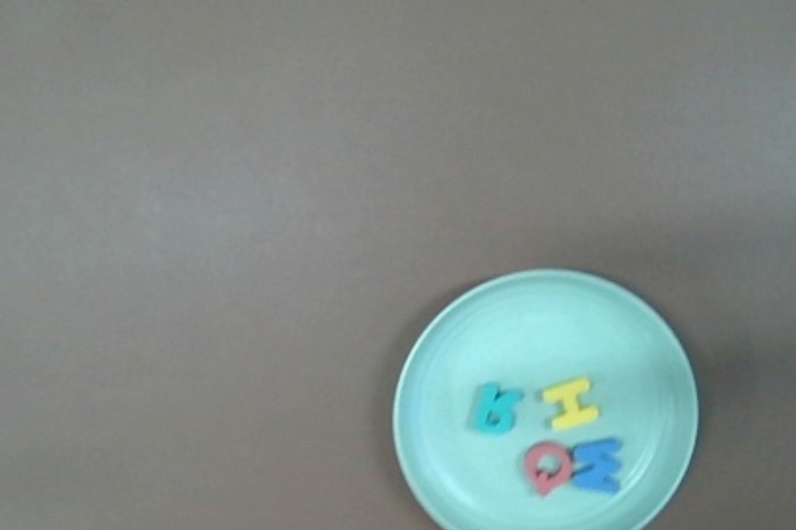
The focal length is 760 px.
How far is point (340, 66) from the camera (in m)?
0.49
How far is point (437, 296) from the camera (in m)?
0.52
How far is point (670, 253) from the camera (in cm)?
50.0
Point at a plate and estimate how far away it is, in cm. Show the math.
Pixel: (546, 408)
Edges: (395, 416), (697, 416)
Apparent span = 697 - 395 = 302 px
Real span ~ 20.0 cm
Depth = focal length * real span / apparent span = 760 * 20.0 / 302 = 50.3 cm
